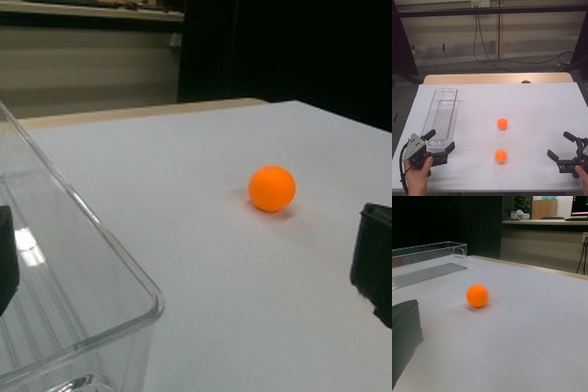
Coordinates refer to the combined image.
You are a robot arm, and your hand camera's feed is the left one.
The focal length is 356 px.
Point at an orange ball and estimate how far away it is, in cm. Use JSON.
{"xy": [271, 188], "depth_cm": 29.8}
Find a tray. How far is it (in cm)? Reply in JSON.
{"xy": [46, 283], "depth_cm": 21.6}
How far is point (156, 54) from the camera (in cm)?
175.8
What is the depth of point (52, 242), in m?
0.22
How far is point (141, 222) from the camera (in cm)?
28.2
